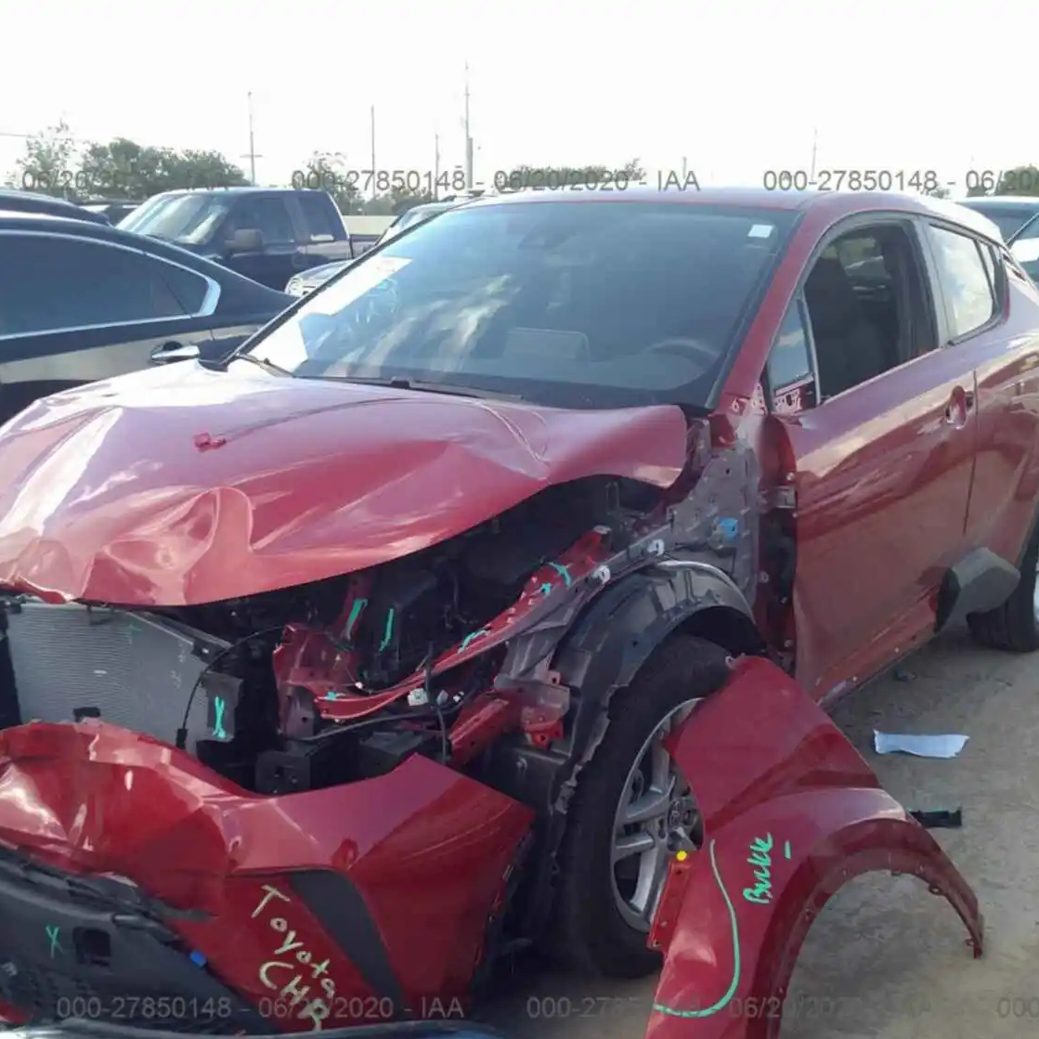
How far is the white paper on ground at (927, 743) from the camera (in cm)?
464.5
